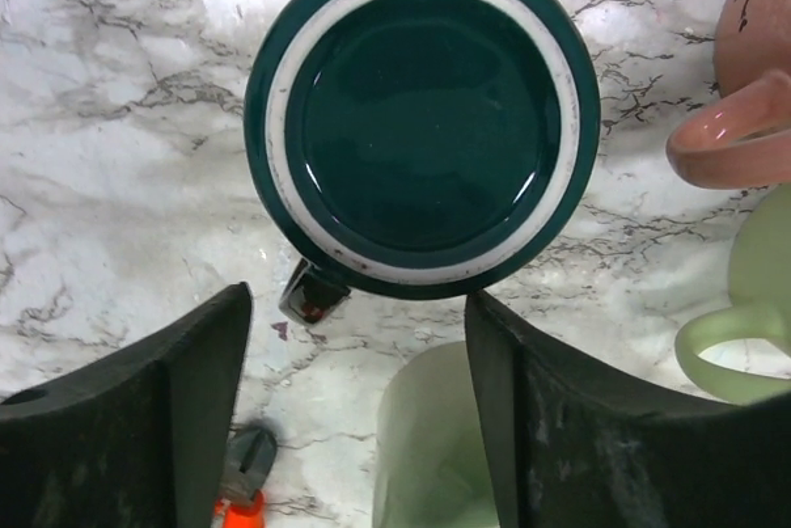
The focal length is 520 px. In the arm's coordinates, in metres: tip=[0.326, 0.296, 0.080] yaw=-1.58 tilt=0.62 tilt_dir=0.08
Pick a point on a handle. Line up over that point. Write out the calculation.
Handle: at (734, 146)
Going straight down, the gripper lands at: (372, 243)
Gap right in the image ≈ 0.106 m
Gap up in the image ≈ 0.043 m
Image right, in the arm's axes = (cos(yaw), sin(yaw)) = (cos(-1.58), sin(-1.58)) = (-0.009, -1.000)
Image up, in the arm's axes = (-sin(yaw), cos(yaw)) = (1.000, -0.009)
Move = gap right × image right + gap up × image up = 0.106 × (-0.009, -1.000) + 0.043 × (1.000, -0.009) = (0.042, -0.106) m
Target = tip + move = (0.326, 0.296) + (0.042, -0.106) = (0.368, 0.190) m
Distance to move = √(0.042² + (-0.106)²) = 0.114 m
Lined up before the move (within 0.02 m)? 0.114 ≥ 0.02, so no
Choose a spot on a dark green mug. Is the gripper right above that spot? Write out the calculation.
Dark green mug: at (422, 104)
Going straight down, the gripper lands at: (372, 243)
Gap right in the image ≈ 0.018 m
Gap up in the image ≈ 0.055 m
Image right, in the arm's axes = (cos(yaw), sin(yaw)) = (cos(-1.58), sin(-1.58)) = (-0.009, -1.000)
Image up, in the arm's axes = (-sin(yaw), cos(yaw)) = (1.000, -0.009)
Move = gap right × image right + gap up × image up = 0.018 × (-0.009, -1.000) + 0.055 × (1.000, -0.009) = (0.055, -0.018) m
Target = tip + move = (0.326, 0.296) + (0.055, -0.018) = (0.381, 0.278) m
Distance to move = √(0.055² + (-0.018)²) = 0.058 m
Lined up (within 0.02 m)? 0.058 ≥ 0.02, so no
